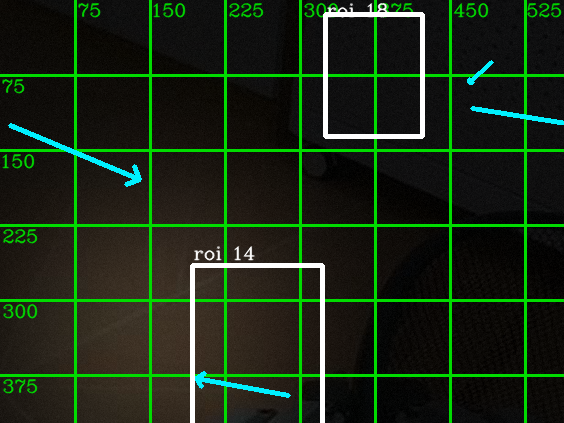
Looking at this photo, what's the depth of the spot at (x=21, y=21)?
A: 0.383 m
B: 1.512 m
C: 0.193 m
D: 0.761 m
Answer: B
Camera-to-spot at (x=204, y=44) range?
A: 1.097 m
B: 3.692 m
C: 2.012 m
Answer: A
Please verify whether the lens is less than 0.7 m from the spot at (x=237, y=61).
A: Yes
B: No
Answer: B
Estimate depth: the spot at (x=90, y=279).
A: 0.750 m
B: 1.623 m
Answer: A
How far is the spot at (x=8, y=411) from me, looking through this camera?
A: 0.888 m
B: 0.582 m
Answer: B
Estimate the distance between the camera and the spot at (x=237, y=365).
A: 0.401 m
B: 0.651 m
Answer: B
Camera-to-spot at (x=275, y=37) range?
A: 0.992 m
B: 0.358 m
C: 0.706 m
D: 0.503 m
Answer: A
